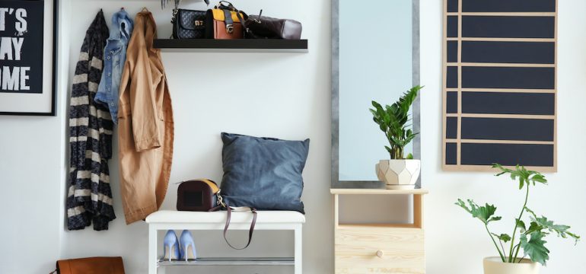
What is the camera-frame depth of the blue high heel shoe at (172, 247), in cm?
284.8
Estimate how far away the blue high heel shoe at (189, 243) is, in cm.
286.5
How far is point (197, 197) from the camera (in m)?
2.826
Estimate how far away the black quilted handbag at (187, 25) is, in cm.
302.9
